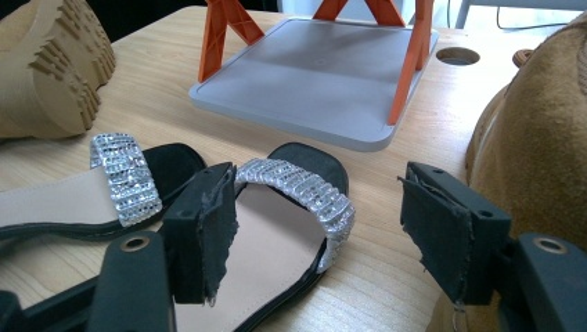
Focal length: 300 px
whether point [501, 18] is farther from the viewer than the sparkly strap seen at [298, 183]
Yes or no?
Yes
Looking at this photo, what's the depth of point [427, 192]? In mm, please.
Point [427, 192] sits about 84 millimeters away.
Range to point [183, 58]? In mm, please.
About 453 millimeters.
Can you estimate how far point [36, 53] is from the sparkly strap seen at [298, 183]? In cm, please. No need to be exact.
Around 30 centimeters.
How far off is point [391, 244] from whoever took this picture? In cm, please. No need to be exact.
Maybe 20 centimeters.
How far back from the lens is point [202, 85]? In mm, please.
Depth: 367 millimeters.
